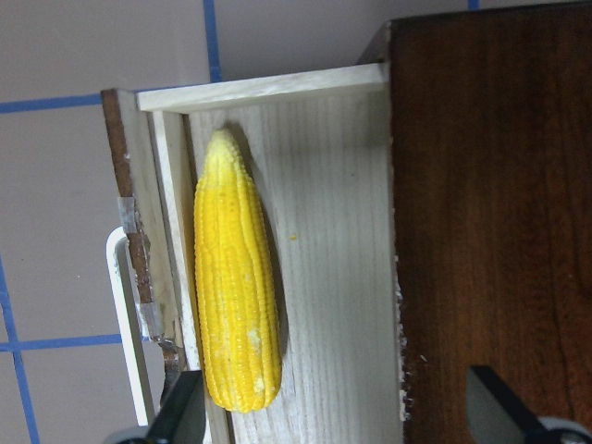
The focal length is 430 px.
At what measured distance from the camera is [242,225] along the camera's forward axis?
0.27 metres

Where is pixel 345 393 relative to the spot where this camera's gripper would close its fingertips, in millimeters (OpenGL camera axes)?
(23, -72, -167)

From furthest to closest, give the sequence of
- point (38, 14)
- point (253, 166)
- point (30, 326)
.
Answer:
point (30, 326) → point (38, 14) → point (253, 166)

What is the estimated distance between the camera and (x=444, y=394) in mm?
227

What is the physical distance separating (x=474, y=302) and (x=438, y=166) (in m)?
0.07

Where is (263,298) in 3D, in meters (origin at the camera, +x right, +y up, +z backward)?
(-0.023, -0.048, -0.274)

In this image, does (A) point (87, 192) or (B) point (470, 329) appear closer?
(B) point (470, 329)

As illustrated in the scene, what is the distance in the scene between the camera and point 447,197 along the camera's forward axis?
0.21 meters

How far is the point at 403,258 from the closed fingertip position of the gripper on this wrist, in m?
0.08

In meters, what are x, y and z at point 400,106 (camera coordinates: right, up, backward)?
(0.048, 0.055, -0.202)

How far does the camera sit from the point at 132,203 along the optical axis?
228 millimetres

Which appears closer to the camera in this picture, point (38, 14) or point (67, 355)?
point (38, 14)

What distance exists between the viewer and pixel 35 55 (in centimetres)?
39.8

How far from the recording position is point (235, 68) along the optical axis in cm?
40.0

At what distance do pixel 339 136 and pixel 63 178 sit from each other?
28.9 centimetres

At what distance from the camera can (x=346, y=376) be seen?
32.4 cm

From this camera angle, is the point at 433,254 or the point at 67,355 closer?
the point at 433,254

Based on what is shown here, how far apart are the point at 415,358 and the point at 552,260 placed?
0.09m

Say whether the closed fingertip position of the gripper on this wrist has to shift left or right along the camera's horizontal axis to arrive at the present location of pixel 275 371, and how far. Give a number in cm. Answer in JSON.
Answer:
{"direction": "left", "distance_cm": 2.8}

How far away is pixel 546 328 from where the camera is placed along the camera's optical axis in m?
0.22

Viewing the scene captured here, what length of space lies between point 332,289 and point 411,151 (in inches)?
5.36

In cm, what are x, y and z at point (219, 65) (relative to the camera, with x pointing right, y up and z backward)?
(-7.3, 14.8, -39.9)

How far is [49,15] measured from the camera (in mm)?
391

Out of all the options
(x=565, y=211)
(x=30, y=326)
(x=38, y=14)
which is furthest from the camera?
(x=30, y=326)

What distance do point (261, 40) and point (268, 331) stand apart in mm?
266

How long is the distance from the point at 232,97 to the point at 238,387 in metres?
0.18

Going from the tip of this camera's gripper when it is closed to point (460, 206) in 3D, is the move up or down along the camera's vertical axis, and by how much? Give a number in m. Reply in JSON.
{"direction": "up", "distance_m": 0.066}
